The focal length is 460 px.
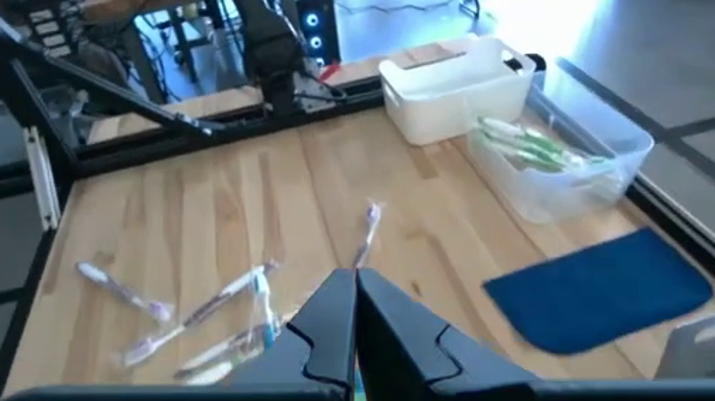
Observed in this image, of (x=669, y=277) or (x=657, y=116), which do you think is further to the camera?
(x=657, y=116)

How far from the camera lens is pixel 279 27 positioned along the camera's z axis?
0.663 m

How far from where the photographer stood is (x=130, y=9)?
57.60 inches

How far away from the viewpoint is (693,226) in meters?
0.501

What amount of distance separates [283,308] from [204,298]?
96mm

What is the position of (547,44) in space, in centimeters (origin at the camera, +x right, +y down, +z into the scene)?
(104.5, -86.4, 266.6)

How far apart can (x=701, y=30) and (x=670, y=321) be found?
110.26 inches

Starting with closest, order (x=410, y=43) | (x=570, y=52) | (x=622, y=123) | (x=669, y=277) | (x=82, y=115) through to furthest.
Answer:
1. (x=669, y=277)
2. (x=622, y=123)
3. (x=82, y=115)
4. (x=570, y=52)
5. (x=410, y=43)

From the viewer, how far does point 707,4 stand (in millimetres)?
2798

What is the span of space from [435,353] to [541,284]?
1.492 feet

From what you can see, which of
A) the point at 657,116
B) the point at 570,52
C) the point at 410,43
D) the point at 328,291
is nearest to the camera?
the point at 328,291

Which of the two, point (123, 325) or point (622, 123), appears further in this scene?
point (622, 123)

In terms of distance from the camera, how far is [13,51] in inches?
22.21

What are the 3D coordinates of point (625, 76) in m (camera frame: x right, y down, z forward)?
(1.281, -0.593, 2.337)

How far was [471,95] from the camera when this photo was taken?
63.9 centimetres

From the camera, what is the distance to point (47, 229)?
61.7 centimetres

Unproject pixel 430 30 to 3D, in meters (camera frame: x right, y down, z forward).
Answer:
(0.452, -1.077, 2.994)

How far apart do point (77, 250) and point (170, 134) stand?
9.66 inches

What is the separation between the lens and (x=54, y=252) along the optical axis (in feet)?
1.918

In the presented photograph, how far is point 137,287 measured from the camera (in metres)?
0.525

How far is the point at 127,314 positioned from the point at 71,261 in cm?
14.3

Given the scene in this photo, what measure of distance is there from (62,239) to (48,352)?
0.627 feet

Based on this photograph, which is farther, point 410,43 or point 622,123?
point 410,43
